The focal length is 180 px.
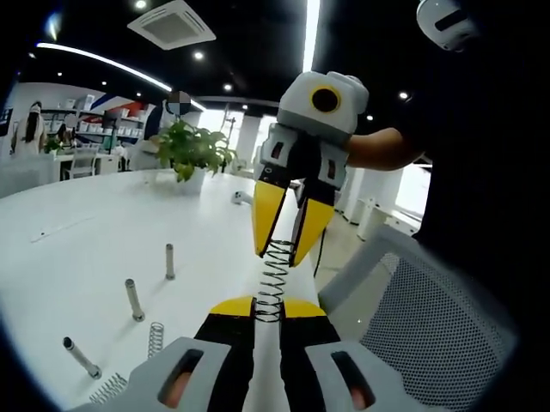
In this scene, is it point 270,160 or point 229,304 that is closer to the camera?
point 229,304

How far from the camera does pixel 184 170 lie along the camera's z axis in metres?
0.672

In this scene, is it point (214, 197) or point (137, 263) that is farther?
point (214, 197)

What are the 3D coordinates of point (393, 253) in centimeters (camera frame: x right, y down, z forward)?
(18.0, 6.0, 22.3)

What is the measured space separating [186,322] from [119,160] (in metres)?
3.756

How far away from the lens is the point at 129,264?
22.3cm

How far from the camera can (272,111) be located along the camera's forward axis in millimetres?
4777

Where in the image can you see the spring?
[272,278]

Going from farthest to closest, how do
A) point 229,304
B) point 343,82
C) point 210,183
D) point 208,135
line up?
point 210,183 → point 208,135 → point 343,82 → point 229,304

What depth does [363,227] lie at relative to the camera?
342.6cm

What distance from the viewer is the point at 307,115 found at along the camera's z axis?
144mm

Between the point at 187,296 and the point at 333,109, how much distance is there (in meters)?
0.279

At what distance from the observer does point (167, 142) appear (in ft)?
2.200

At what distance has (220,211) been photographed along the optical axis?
61.0 centimetres

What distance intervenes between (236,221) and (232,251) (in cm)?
20.0

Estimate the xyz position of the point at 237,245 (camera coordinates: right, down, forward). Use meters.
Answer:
(-0.078, 0.072, 0.406)

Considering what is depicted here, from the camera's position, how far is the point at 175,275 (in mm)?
248

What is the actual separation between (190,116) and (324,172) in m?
5.966
